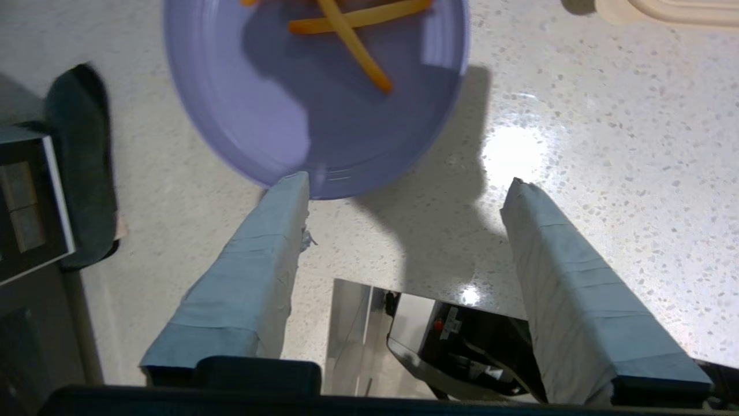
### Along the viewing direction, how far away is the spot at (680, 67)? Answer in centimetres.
21.6 cm

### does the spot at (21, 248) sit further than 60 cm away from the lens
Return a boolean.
False

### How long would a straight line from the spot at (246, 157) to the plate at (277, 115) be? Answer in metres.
0.038 m

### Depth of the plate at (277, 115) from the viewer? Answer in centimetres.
26.2 cm

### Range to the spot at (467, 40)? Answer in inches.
8.3 in

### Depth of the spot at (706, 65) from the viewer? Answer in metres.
0.213 m

